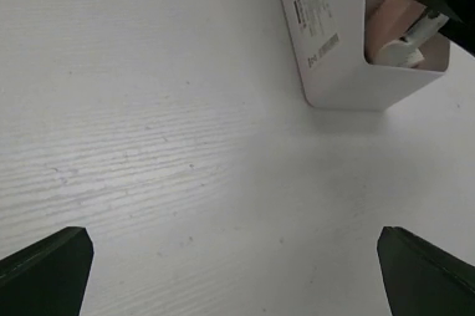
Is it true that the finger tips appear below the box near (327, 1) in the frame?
yes
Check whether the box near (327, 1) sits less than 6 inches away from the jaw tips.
no
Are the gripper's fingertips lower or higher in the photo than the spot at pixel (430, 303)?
higher
